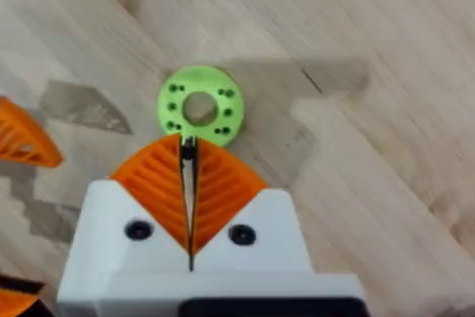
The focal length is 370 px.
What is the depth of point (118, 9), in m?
0.393
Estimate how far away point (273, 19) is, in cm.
38.3
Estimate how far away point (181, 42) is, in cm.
39.3
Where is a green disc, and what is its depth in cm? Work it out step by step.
Pixel: (199, 111)
Opposite edges: (158, 95), (243, 111)
Apparent span = √((243 − 158)² + (111 − 95)²) = 86 px
True span ≈ 8.9 cm
Depth = focal length × true span / apparent span = 370 × 8.9 / 86 = 38.3 cm
